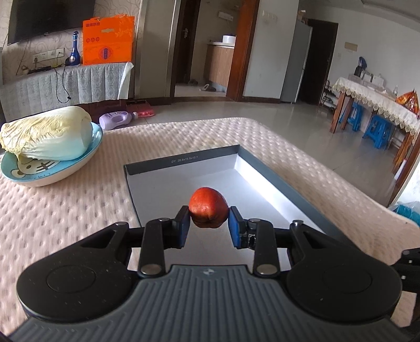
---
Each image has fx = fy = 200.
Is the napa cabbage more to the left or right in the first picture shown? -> left
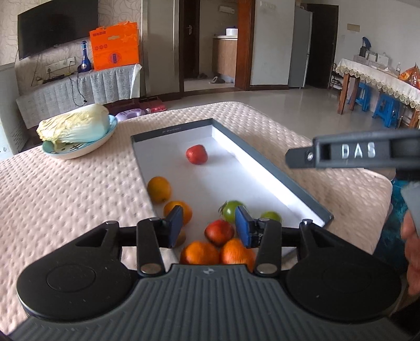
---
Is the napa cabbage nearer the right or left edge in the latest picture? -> left
